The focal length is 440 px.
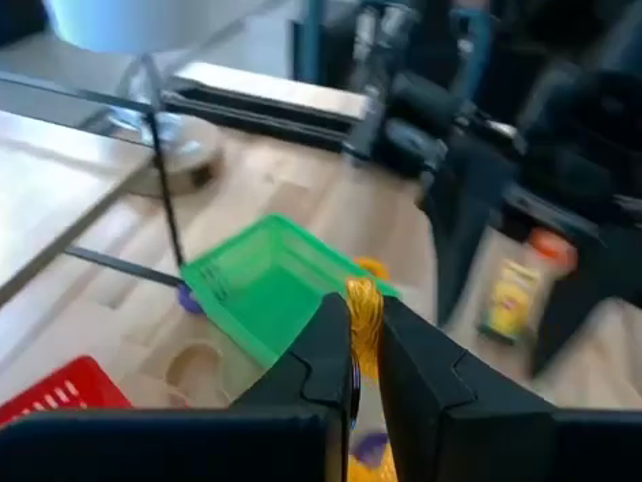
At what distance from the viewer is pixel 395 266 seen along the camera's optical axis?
1.506 feet

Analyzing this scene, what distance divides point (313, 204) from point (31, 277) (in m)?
0.325

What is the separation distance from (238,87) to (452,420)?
729 mm

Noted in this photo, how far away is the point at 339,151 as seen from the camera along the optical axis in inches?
24.13

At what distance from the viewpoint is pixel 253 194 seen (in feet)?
1.759

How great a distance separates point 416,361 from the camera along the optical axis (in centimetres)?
7.1

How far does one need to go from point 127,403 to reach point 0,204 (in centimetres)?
15.2

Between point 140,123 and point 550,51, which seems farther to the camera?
point 140,123

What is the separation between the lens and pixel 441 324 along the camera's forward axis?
0.590 feet

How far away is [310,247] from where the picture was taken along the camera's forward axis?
1.325ft

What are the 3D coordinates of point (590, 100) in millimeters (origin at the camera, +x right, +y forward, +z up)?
(111, 181, 58)

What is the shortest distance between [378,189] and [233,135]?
0.758 feet

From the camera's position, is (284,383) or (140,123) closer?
(284,383)

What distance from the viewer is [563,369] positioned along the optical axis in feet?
1.238

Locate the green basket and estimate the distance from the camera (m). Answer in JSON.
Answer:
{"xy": [268, 282], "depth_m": 0.430}

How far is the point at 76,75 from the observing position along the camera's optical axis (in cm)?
239.9

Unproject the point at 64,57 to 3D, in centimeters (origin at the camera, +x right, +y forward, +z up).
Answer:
(-151.8, 258.7, 108.3)

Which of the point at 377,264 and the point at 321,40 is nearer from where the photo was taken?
the point at 377,264
